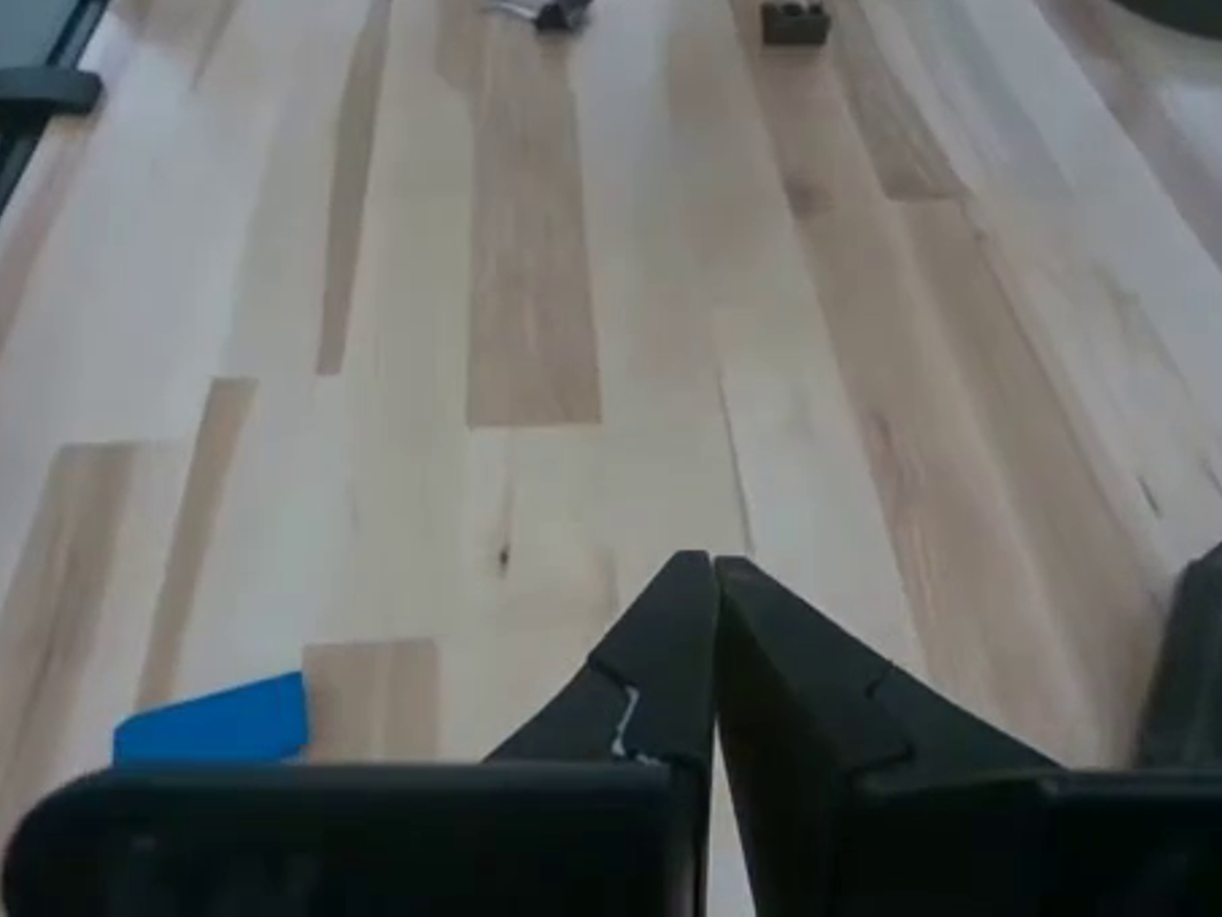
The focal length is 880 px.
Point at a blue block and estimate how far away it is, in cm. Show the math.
Location: (211, 718)
Edges: (118, 725), (309, 715)
Size in the image = √((309 − 118)² + (725 − 715)²) = 191 px
Physical size ≈ 4.9 cm
Depth = focal length × physical size / size in the image = 880 × 4.9 / 191 = 22.6 cm
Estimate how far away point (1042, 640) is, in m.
0.259
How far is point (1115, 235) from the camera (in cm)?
37.3
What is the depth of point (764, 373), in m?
0.316
